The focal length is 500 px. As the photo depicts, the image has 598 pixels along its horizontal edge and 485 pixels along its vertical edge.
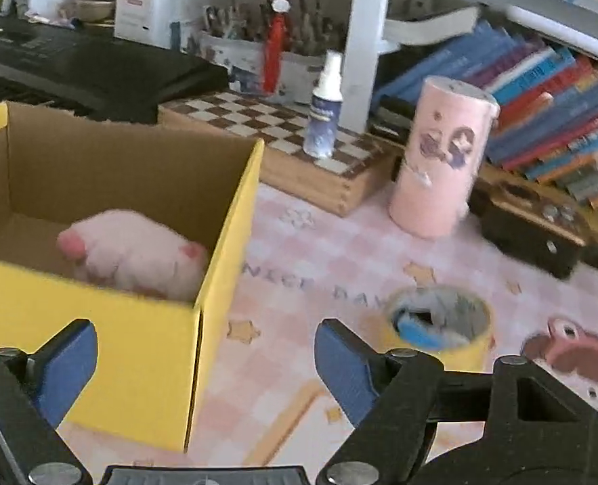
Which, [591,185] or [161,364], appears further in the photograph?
[591,185]

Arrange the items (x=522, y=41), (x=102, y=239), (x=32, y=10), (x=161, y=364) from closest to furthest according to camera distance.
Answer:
(x=161, y=364), (x=102, y=239), (x=522, y=41), (x=32, y=10)

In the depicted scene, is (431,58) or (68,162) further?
(431,58)

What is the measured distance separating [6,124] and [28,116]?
0.97 inches

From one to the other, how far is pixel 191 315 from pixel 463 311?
23.7 centimetres

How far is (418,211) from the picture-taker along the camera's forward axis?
0.539 meters

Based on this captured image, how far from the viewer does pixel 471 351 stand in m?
0.334

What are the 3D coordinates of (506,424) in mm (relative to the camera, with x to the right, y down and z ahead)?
(33, 28, 71)

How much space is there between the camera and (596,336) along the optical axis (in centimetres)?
45.0

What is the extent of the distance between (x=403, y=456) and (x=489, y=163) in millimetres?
681

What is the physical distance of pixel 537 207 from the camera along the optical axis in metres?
0.542

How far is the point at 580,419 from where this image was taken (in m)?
0.071

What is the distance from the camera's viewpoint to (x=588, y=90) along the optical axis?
57.4cm

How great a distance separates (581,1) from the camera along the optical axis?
560 millimetres

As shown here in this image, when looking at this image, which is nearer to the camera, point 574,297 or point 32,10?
point 574,297

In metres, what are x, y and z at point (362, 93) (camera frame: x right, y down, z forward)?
(0.088, -0.193, 0.642)

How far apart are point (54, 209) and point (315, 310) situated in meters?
0.256

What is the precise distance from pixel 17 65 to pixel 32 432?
33.39 inches

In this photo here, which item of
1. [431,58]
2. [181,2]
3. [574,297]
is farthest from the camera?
[181,2]

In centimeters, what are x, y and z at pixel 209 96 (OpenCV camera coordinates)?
(-12.3, -20.6, 68.7)

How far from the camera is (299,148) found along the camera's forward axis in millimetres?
577

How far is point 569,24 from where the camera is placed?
610mm

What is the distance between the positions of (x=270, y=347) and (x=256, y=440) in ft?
0.278
